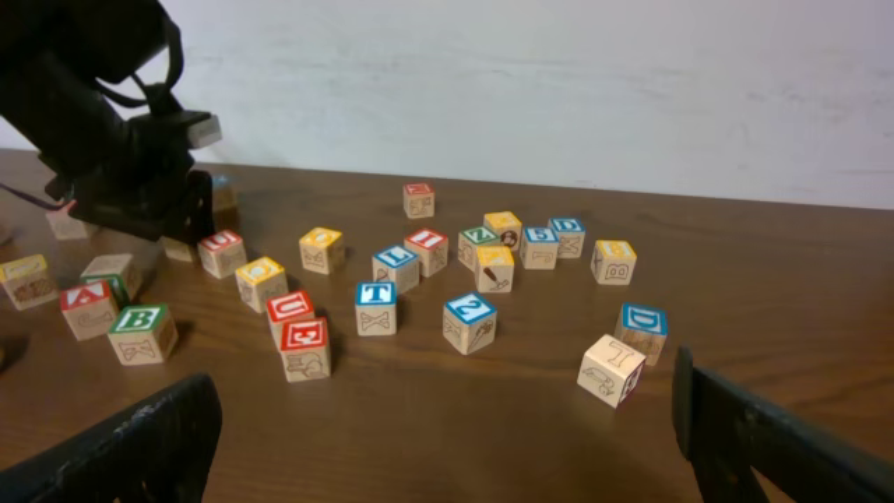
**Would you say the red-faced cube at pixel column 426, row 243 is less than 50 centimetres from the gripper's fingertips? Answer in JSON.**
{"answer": true}

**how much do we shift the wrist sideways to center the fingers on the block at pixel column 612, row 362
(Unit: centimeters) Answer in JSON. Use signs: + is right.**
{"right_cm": 11.1}

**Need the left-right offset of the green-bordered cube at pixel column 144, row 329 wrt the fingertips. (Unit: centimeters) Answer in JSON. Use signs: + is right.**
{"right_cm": -20.6}

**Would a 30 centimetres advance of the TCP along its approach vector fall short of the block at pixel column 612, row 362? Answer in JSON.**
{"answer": false}

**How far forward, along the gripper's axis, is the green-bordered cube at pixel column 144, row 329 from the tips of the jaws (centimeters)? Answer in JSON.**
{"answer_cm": 18.5}

